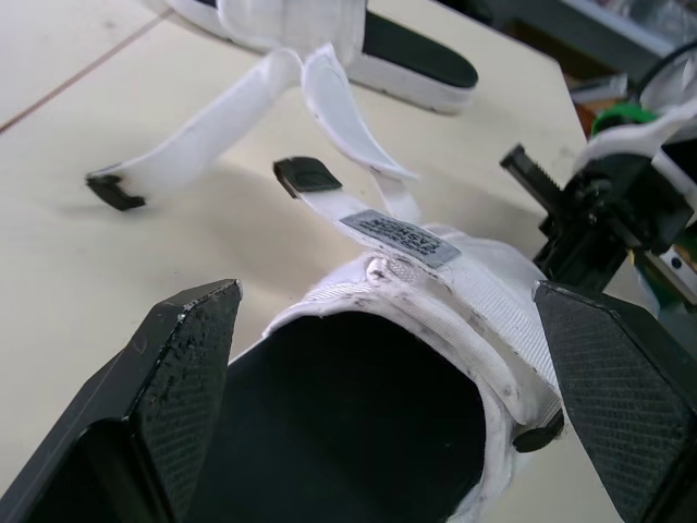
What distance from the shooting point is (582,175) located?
0.233 m

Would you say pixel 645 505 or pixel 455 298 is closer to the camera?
pixel 645 505

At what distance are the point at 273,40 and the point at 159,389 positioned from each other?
0.306 m

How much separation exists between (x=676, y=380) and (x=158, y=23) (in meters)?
0.348

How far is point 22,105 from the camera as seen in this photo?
21.0cm

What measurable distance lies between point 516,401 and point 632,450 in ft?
0.150

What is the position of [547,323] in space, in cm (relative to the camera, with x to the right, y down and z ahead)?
(4.5, 1.4, 9.7)

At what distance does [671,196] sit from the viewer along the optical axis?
0.640 ft

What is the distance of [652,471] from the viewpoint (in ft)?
0.204

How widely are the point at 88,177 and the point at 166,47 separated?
14.9 cm

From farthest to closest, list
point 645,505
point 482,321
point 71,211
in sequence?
1. point 71,211
2. point 482,321
3. point 645,505

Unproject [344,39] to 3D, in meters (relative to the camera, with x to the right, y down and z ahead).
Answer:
(-0.004, -0.164, 0.313)

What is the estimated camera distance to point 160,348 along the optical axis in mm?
65

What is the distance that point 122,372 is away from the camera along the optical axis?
0.062m

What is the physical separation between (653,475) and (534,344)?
0.168 ft

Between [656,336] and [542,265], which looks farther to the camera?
[542,265]

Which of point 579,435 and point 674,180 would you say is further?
point 674,180

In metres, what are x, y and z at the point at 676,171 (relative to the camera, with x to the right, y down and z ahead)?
(0.153, -0.043, 0.197)

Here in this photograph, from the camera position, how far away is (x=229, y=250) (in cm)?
19.8

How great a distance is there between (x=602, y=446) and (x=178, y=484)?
72 millimetres

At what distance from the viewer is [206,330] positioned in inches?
3.16

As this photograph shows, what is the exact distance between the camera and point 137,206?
0.194 meters

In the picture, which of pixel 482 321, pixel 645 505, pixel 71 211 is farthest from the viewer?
pixel 71 211
